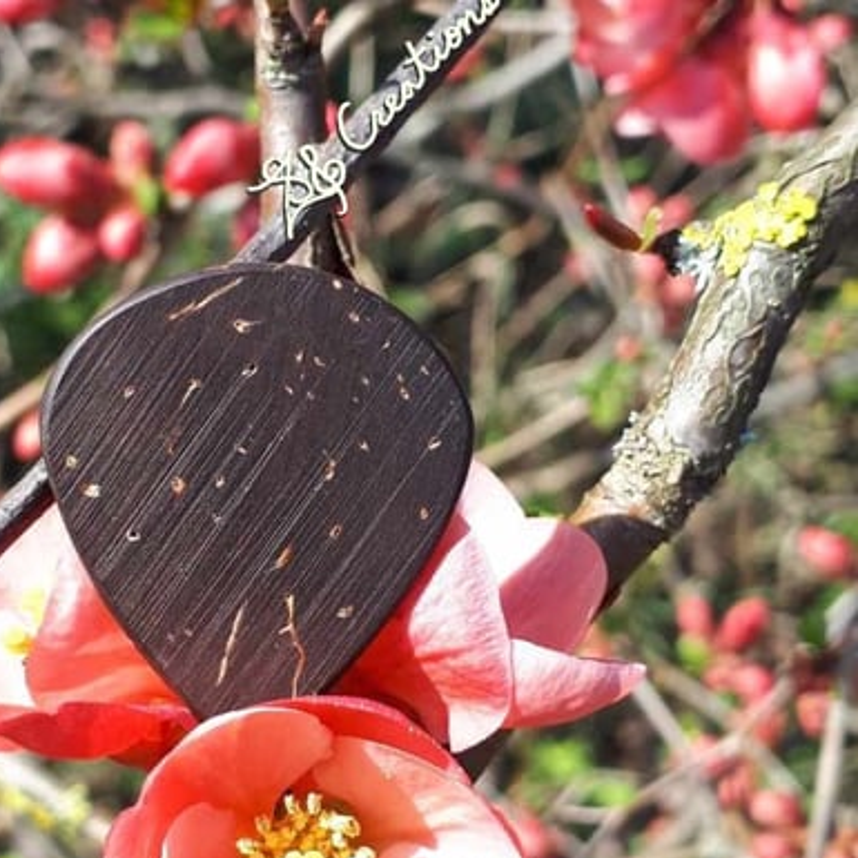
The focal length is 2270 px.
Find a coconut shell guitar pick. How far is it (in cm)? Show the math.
Position in the image: (252, 471)
Edge pixels: (226, 707), (279, 266)
Size in the image = √((279 − 226)² + (707 − 266)²) = 444 px
Actual size ≈ 3.0 cm
Depth = focal length × actual size / size in the image = 2270 × 3.0 / 444 = 15.3 cm
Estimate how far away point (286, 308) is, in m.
0.150
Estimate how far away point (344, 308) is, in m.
0.151
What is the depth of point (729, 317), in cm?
17.6
